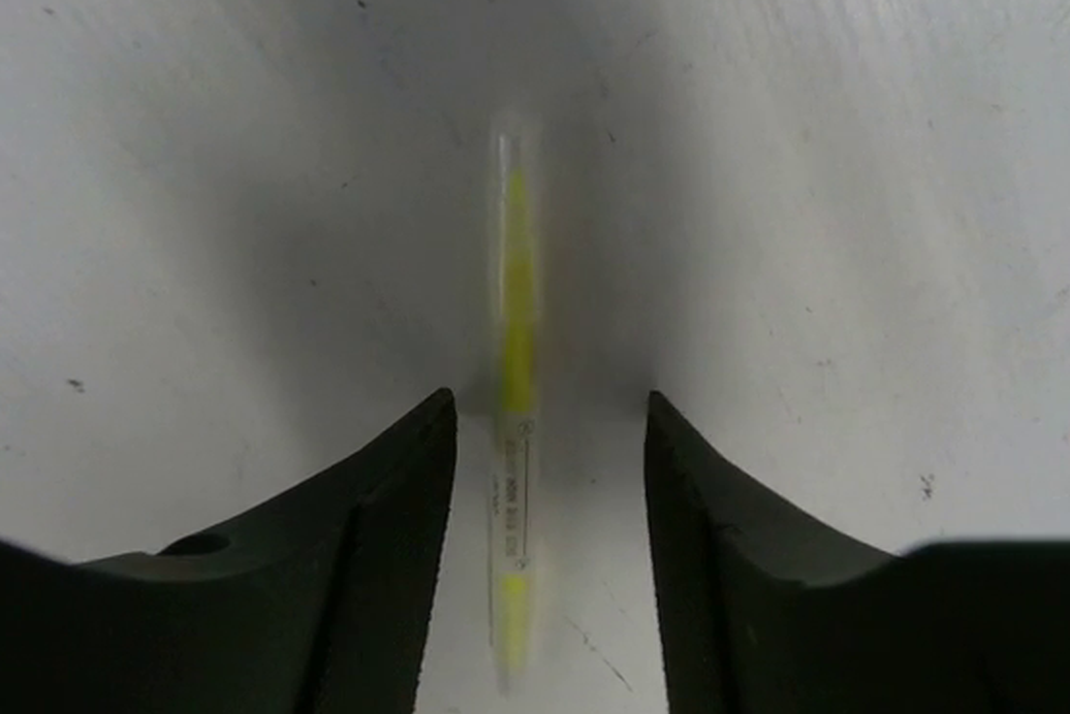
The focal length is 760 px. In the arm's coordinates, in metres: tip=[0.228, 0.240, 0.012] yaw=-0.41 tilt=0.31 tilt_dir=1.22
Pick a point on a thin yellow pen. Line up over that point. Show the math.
Thin yellow pen: at (514, 486)
Spot straight below the gripper: (548, 405)
Offset right in the picture: about -0.007 m
Offset up in the picture: about -0.023 m
Picture right, in the arm's axes = (cos(yaw), sin(yaw)) = (cos(-0.41), sin(-0.41)) = (0.917, -0.399)
Picture up, in the arm's axes = (-sin(yaw), cos(yaw)) = (0.399, 0.917)
Move = offset right * picture right + offset up * picture up = -0.007 * (0.917, -0.399) + (-0.023) * (0.399, 0.917) = (-0.016, -0.018) m
Target = tip + move = (0.228, 0.240) + (-0.016, -0.018) = (0.212, 0.222) m
Length of the move = sqrt((-0.016)^2 + (-0.018)^2) = 0.024 m
Already lined up (within 0.02 m)? 0.024 >= 0.02, so no
